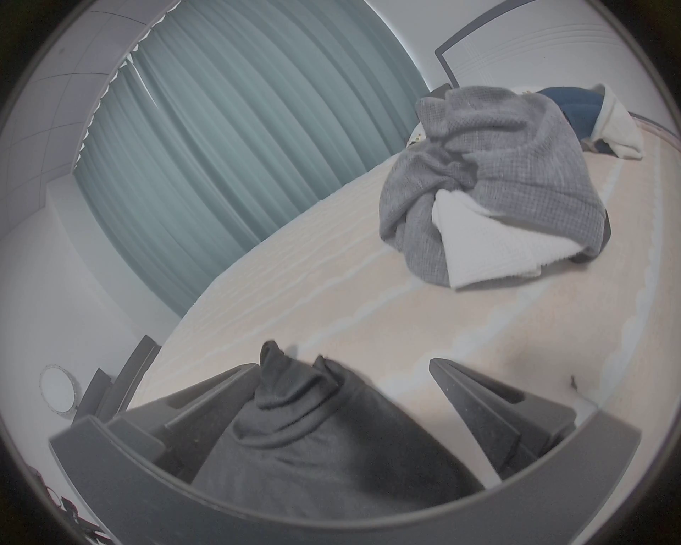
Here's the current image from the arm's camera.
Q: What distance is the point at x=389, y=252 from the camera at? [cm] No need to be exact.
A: That's 22 cm.
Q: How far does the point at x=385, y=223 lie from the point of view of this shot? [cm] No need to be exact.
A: I'd say 21 cm.
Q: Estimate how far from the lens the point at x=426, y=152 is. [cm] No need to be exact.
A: 16 cm, roughly.
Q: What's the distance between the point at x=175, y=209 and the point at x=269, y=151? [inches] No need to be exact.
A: I'd say 38 in.
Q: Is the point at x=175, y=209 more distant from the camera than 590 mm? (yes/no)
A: Yes
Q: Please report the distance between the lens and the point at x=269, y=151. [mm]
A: Roughly 1048 mm.
